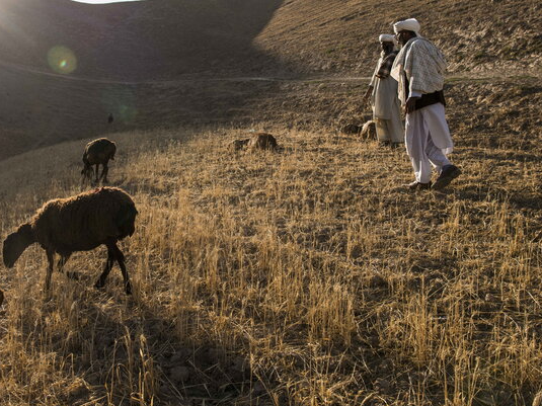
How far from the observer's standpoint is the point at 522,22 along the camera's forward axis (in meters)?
26.1

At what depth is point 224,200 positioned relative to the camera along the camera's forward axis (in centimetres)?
857

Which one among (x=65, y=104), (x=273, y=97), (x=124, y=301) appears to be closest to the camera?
(x=124, y=301)

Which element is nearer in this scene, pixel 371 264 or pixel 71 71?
pixel 371 264

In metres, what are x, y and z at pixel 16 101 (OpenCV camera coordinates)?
(-20.29, -8.10, 35.34)

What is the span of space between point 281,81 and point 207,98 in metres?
5.68

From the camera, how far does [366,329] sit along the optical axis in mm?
4227

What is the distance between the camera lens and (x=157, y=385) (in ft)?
11.7

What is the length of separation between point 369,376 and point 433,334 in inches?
26.9

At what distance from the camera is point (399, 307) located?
4.51 m

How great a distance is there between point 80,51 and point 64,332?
57992 mm

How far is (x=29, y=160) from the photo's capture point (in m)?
20.6

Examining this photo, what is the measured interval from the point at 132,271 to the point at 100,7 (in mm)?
75475

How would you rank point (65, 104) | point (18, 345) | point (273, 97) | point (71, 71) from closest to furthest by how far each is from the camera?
point (18, 345) → point (273, 97) → point (65, 104) → point (71, 71)

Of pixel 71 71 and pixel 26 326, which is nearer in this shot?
pixel 26 326

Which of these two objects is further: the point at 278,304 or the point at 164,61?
the point at 164,61

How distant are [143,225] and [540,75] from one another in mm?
17852

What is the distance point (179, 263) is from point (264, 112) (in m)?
22.1

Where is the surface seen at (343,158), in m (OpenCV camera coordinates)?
(1.66, -1.03, 11.06)

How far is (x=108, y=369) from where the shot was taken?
3905 mm

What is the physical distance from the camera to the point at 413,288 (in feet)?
16.0

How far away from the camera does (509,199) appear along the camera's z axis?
711cm

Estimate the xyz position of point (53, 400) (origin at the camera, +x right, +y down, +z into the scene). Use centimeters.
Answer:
(-170, 154, 348)
